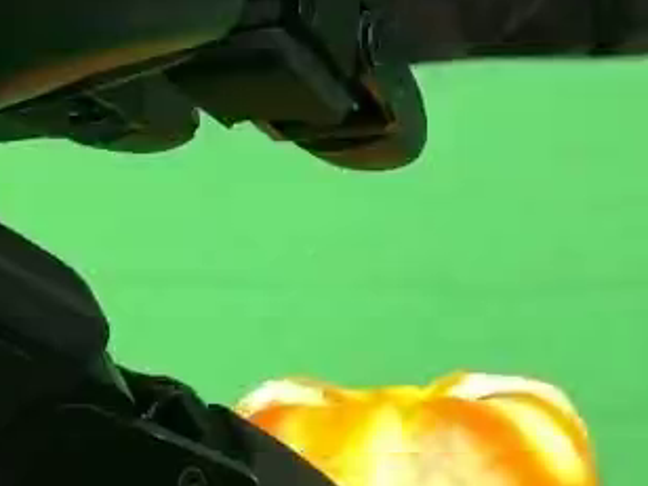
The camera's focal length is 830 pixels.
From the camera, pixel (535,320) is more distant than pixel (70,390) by twenty-two centimetres.
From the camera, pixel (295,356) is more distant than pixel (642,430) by six centimetres.
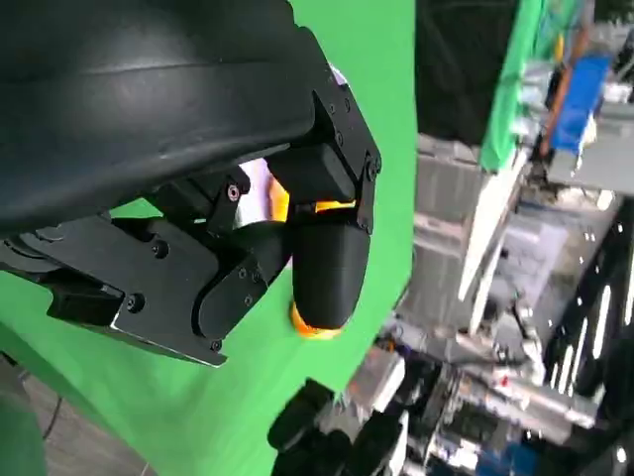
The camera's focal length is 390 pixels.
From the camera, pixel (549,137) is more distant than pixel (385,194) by forty-three centimetres.
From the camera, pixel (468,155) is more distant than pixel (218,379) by seventy-four centimetres.
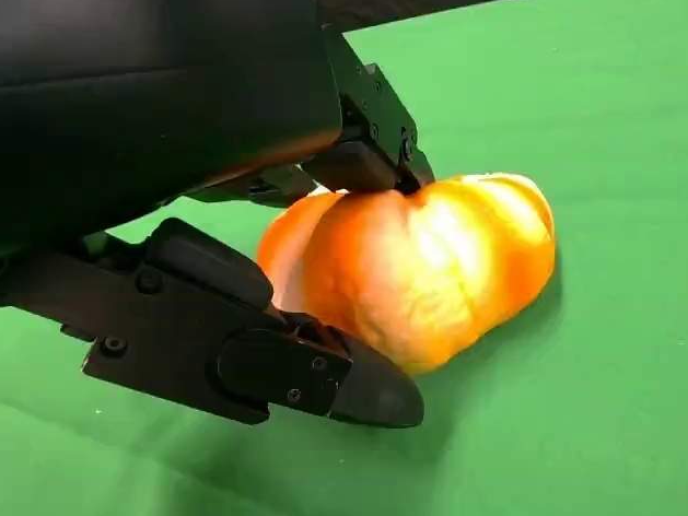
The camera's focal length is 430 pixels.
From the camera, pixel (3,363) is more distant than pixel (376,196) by nine centimetres.
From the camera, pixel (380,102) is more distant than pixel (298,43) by four centimetres.
